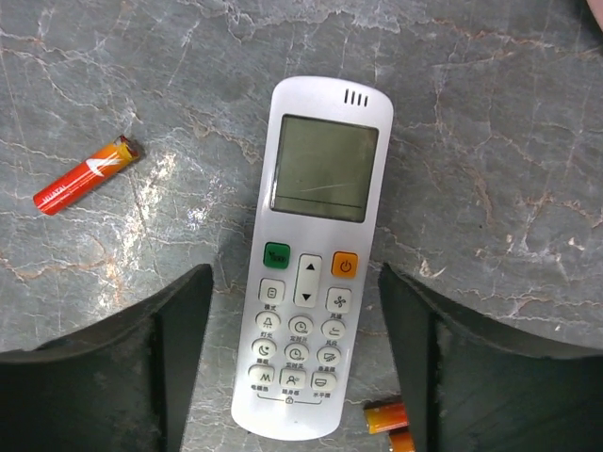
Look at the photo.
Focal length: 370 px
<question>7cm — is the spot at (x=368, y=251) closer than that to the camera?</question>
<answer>Nope.</answer>
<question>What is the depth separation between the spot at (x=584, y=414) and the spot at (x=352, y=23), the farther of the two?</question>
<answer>About 10.1cm.</answer>
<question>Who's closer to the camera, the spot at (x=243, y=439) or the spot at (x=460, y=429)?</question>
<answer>The spot at (x=460, y=429).</answer>
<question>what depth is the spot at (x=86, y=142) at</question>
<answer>About 14.9cm.</answer>
